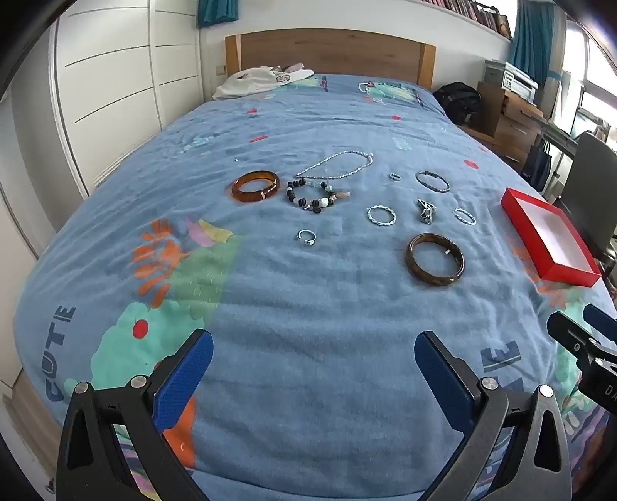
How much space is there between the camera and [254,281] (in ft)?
0.78

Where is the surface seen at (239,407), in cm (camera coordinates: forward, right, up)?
(15.9, -5.9, -11.6)

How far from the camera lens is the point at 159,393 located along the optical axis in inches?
2.23

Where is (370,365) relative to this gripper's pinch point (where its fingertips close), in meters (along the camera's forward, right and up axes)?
(0.050, 0.048, -0.051)

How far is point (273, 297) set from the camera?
0.740ft

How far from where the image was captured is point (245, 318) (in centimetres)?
20.9

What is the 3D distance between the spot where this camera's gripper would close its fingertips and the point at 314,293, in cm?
10.0

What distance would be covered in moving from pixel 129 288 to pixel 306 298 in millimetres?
222

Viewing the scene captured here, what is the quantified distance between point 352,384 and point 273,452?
8.5cm

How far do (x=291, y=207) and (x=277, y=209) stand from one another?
0.02 metres

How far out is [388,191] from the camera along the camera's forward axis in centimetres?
34.4

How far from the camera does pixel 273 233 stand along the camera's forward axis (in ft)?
0.93

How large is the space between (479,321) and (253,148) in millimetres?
499

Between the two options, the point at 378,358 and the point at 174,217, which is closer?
the point at 378,358

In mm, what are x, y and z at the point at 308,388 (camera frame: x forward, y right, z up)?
(170, -4, -100)

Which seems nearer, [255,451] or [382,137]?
[255,451]

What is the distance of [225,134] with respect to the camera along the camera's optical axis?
54.7 centimetres

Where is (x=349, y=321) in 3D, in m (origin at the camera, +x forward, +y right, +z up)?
(0.209, 0.033, -0.054)

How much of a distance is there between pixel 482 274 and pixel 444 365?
0.23 meters

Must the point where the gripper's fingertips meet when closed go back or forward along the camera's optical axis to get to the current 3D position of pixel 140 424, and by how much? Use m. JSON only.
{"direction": "back", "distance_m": 0.089}

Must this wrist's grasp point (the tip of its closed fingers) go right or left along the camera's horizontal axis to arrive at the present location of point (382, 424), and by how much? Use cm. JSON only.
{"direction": "right", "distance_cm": 5.5}

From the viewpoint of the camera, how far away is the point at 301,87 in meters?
1.08

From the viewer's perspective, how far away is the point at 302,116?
0.64 meters

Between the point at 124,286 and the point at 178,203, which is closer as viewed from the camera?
the point at 124,286

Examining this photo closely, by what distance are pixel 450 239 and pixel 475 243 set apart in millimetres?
40

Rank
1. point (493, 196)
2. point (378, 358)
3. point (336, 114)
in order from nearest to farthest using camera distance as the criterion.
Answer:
point (378, 358) → point (493, 196) → point (336, 114)

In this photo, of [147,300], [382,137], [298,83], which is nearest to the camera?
[147,300]
